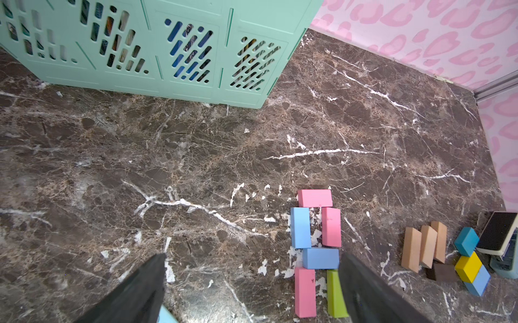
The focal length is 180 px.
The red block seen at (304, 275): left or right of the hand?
Right.
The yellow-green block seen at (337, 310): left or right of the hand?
Right.
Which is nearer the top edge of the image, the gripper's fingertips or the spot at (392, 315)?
The gripper's fingertips.
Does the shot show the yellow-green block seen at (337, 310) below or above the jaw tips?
Below.
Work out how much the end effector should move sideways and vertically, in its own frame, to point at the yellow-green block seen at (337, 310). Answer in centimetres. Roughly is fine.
Right by 13 centimetres, down by 23 centimetres.
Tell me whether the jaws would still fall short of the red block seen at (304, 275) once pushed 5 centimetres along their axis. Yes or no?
Yes.
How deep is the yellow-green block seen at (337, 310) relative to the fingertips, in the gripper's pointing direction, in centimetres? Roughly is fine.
9 centimetres.
